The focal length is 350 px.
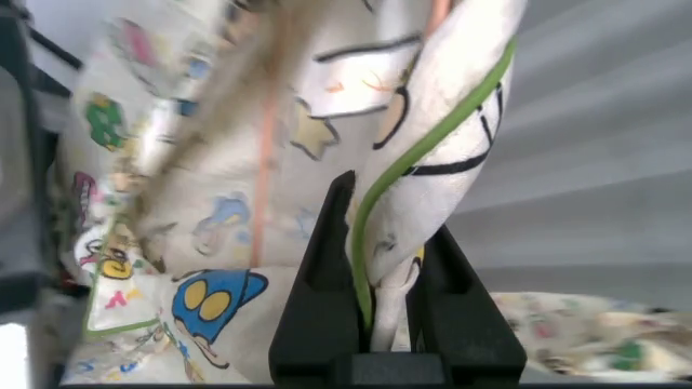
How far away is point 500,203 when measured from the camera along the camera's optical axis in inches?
46.08

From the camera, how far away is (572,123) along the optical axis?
3.276 ft

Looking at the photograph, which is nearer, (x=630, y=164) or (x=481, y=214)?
(x=630, y=164)

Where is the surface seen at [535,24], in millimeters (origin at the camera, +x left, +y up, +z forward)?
(-594, 524, 1071)

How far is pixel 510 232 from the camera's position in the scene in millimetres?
1143

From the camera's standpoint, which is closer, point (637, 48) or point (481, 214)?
point (637, 48)

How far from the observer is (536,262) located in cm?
107.6

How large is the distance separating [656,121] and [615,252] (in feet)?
1.124

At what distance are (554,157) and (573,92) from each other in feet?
0.620

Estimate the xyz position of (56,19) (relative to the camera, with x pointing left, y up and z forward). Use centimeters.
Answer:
(74.1, 45.3, 90.3)

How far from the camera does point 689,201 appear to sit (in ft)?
2.650

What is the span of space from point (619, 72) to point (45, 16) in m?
1.490

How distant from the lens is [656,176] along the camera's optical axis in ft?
2.798

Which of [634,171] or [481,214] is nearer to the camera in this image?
[634,171]

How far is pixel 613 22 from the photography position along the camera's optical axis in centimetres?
91.8

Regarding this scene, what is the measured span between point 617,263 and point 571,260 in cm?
11.1

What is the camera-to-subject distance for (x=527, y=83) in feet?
3.608

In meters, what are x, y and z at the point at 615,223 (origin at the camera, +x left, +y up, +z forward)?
(-0.722, -0.076, 0.918)

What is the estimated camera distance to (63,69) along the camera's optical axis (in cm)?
88.0

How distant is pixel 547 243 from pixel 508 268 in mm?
152

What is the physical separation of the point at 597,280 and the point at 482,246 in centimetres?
34.7
